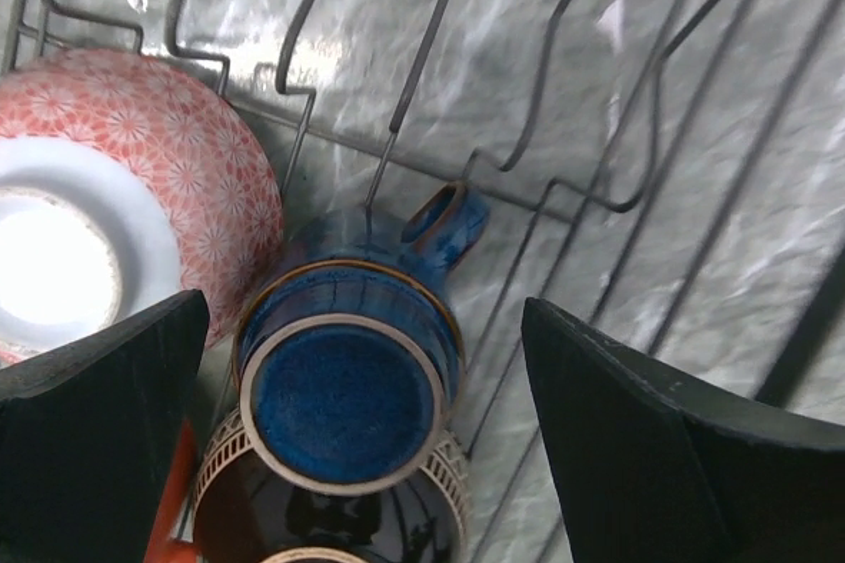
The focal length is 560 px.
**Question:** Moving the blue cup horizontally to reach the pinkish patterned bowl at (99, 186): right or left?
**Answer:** left

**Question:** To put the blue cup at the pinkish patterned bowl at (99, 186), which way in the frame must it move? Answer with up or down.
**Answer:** up

